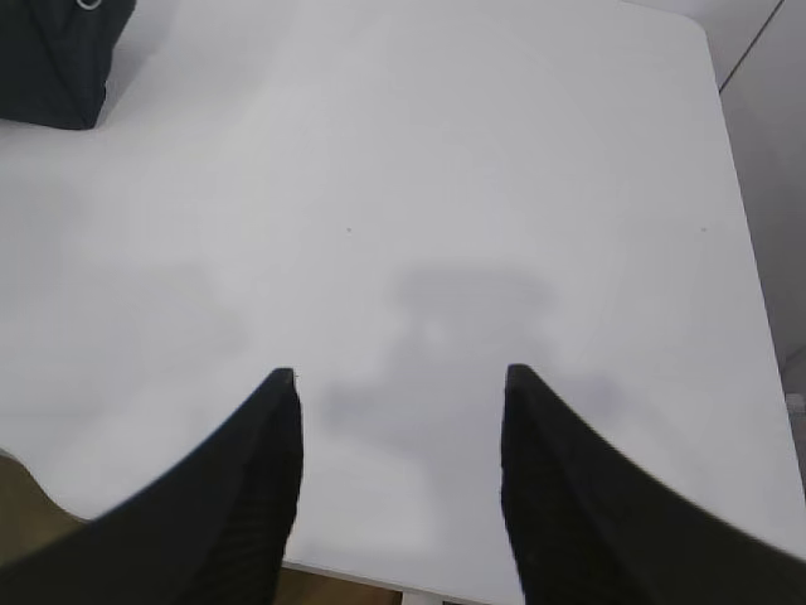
How does the arm need to move the fingertips, in the gripper frame, to reach the bag at (57, 43)? -> Left: 20.8 cm, up: 4.7 cm, forward: 32.2 cm
